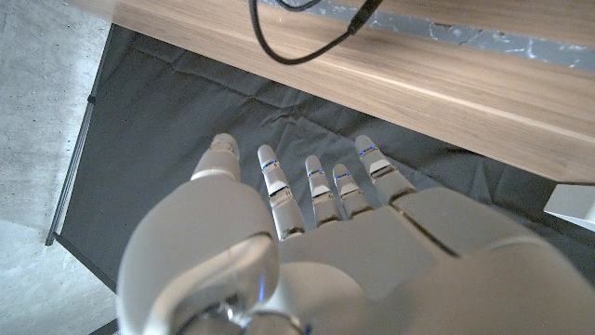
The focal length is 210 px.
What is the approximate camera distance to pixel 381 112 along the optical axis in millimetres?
360

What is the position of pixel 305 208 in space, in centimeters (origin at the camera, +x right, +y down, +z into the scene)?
(3.1, 8.0, 49.9)

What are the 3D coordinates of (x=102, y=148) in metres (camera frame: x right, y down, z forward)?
(-0.693, -0.082, 0.754)

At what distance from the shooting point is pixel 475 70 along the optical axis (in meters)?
0.16

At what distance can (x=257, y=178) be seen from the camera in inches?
21.14

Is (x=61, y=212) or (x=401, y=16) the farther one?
(x=61, y=212)

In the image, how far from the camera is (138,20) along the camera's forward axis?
498 mm

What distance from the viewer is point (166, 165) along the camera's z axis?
0.64 metres

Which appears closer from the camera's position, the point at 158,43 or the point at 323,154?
the point at 323,154

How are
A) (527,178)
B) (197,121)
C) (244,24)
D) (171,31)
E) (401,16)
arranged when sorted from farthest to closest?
1. (197,121)
2. (171,31)
3. (527,178)
4. (244,24)
5. (401,16)

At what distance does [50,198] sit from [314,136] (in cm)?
109.6

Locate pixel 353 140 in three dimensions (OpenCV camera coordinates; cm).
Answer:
(13.2, -6.5, 44.7)

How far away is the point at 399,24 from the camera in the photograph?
0.502 feet

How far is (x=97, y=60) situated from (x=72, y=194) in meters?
0.49

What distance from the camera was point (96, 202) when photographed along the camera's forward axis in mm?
774

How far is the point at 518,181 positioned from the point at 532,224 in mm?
69

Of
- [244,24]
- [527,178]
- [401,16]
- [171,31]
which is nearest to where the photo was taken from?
[401,16]

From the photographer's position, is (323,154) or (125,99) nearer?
(323,154)

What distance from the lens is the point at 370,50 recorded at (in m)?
0.20

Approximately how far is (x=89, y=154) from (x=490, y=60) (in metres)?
1.11

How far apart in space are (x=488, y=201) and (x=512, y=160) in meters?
0.10

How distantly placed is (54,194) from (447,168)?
52.79 inches

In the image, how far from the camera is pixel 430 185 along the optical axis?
40.5cm
